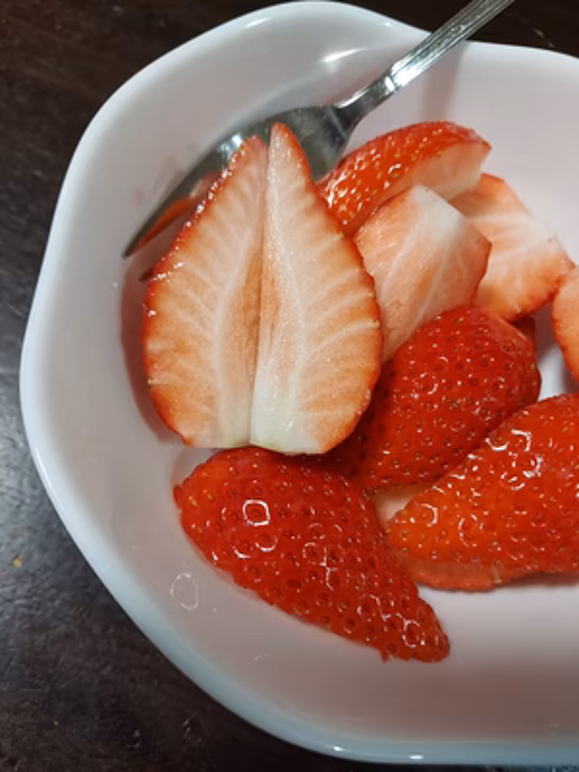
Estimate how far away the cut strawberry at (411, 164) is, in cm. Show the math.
Endpoints: (326, 203), (487, 143)
Actual span ≈ 4.0 cm
Span in the image = sqrt((487 - 326)^2 + (203 - 143)^2) = 172 px
Focal length ≈ 560 px
Distance from the camera = focal length * actual span / span in the image = 560 * 4.0 / 172 = 13.0 cm
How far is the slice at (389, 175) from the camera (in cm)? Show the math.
Endpoints: (326, 203), (487, 143)
Actual span ≈ 4.0 cm
Span in the image = sqrt((487 - 326)^2 + (203 - 143)^2) = 172 px
Distance from the camera = focal length * actual span / span in the image = 560 * 4.0 / 172 = 13.0 cm
